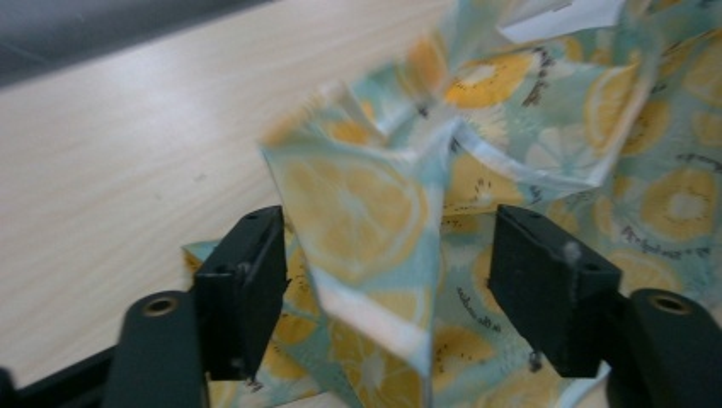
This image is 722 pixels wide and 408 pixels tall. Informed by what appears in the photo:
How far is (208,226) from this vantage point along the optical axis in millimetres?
268

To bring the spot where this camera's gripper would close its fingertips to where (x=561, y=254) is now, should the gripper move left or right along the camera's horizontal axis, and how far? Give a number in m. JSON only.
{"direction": "right", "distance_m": 0.032}

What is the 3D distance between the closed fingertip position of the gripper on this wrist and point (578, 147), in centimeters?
12.1

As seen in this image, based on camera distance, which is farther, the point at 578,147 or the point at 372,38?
the point at 372,38

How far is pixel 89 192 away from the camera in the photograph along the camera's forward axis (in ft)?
0.928

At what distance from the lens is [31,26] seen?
1645 mm

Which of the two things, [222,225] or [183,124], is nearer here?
[222,225]

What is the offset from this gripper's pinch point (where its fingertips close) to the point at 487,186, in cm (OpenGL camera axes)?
(5.0, 1.6, -6.0)

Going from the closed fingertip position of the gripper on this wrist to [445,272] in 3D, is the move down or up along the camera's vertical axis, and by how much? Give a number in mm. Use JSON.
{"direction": "down", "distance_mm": 34}

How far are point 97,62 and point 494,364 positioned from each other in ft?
1.476

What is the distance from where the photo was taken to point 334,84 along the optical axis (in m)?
0.362

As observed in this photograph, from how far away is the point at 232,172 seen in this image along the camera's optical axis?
297mm

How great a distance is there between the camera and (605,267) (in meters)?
0.072

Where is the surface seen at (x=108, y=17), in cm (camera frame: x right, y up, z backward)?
(-117.9, 87.1, -170.7)

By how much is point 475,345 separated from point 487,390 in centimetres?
2.4

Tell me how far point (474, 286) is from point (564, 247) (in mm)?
148

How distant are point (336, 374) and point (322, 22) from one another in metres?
0.377

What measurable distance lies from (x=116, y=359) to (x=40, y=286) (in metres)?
0.259

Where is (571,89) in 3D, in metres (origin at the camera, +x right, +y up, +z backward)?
(0.105, 0.057, -0.183)

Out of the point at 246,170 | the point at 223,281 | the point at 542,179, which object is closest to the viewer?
the point at 223,281

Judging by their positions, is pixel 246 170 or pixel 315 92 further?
pixel 315 92

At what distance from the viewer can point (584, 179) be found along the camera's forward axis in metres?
0.173

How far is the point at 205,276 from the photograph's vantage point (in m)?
0.066

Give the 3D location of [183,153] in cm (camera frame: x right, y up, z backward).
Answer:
(-14.9, 4.2, -30.8)

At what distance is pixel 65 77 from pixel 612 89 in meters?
0.456

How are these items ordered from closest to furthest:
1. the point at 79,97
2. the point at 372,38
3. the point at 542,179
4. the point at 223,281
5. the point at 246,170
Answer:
the point at 223,281
the point at 542,179
the point at 246,170
the point at 79,97
the point at 372,38

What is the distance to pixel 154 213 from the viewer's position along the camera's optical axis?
274 mm
